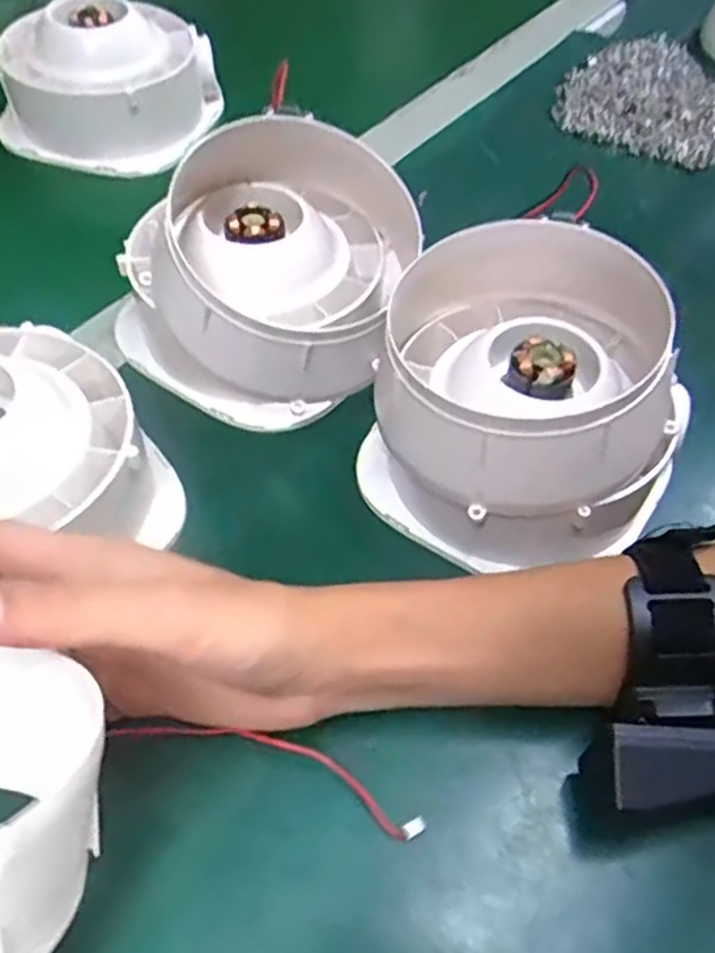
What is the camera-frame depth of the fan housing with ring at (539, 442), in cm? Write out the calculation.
Edge pixels: (523, 219), (523, 569)
Physical size parallel to the image plane ≈ 15.7 cm
Apparent size = 569 - 219 = 350 px
Focal length ≈ 790 px
Depth = focal length * physical size / apparent size = 790 * 15.7 / 350 = 35.4 cm
